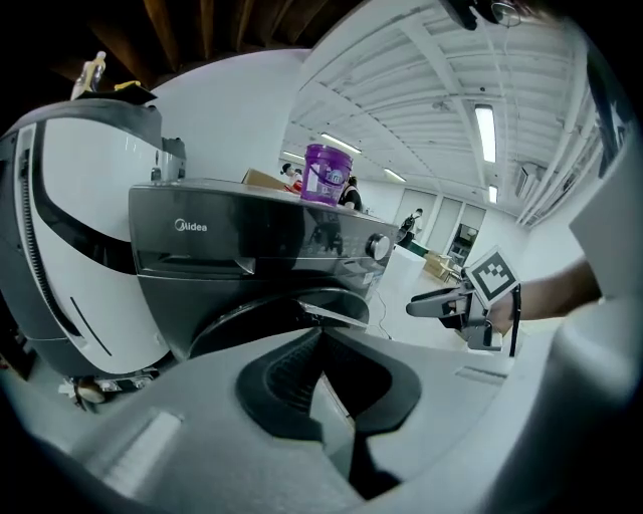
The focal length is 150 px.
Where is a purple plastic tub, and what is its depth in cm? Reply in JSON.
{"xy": [329, 173], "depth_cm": 43.3}
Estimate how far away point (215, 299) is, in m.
0.220
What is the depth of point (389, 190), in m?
5.545
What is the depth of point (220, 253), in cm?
20.0
